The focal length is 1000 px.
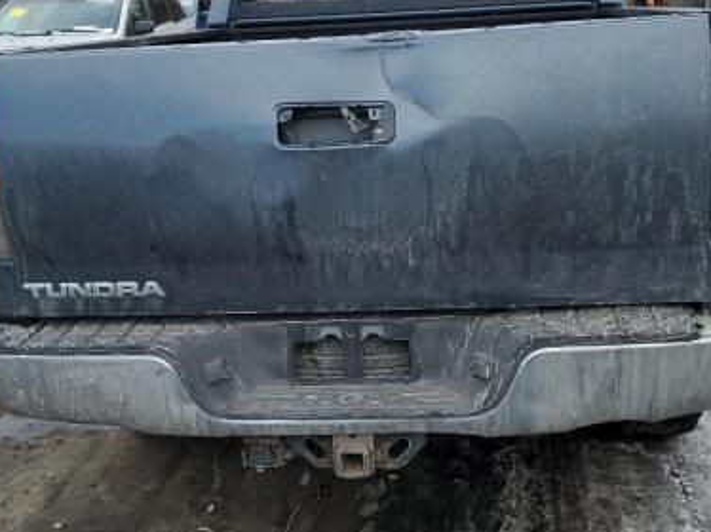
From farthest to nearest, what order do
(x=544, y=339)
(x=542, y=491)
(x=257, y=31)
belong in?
(x=257, y=31), (x=542, y=491), (x=544, y=339)

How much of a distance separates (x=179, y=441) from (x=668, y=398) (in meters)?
2.21

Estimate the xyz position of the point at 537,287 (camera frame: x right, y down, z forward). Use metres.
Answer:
(0.49, 0.06, 2.71)

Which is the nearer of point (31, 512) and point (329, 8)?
point (31, 512)

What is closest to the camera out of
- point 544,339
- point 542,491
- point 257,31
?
point 544,339

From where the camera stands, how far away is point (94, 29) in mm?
12008

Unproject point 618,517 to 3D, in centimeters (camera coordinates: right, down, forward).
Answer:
(89, 85, 337)

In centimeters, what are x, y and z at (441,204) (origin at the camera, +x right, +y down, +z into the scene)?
(23, -16, 265)

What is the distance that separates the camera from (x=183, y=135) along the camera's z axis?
105 inches

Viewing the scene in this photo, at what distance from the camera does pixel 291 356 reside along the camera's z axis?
9.35 ft

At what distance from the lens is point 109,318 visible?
9.55 feet

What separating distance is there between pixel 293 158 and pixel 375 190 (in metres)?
0.23

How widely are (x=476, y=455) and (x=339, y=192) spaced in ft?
5.21

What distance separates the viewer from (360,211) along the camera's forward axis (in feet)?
8.80

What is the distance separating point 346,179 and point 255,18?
257 centimetres

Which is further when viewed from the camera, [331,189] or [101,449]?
[101,449]

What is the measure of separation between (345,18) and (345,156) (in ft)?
6.67

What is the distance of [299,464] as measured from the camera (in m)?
3.89

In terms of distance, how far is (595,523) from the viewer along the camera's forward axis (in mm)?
3345

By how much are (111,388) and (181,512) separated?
3.28 ft

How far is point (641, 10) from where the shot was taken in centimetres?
363

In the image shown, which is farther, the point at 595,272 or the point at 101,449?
the point at 101,449

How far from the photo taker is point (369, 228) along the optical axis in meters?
2.70
